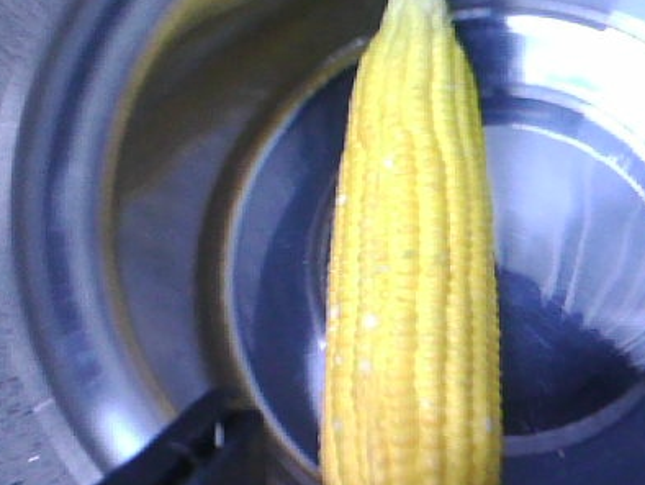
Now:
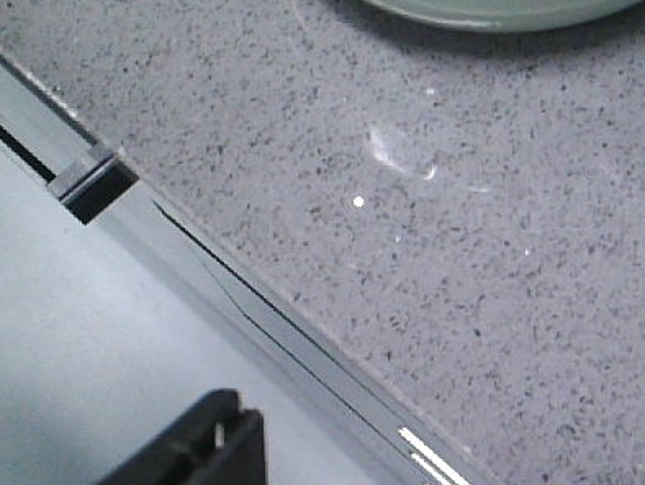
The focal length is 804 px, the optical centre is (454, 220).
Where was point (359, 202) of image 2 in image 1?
out of view
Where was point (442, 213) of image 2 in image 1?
out of view
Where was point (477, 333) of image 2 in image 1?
out of view
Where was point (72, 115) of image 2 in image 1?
out of view
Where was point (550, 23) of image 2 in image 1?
out of view
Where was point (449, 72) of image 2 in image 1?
out of view
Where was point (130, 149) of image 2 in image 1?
out of view
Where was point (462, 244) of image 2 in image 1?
out of view
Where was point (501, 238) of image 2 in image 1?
out of view
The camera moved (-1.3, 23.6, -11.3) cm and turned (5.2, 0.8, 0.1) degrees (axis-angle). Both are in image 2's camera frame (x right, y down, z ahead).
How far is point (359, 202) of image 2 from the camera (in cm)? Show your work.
In image 1: out of view, so can't triangulate
Depth by eye ≈ 33.5 cm
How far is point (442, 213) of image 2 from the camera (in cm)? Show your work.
In image 1: out of view, so can't triangulate
Depth by eye ≈ 33.2 cm
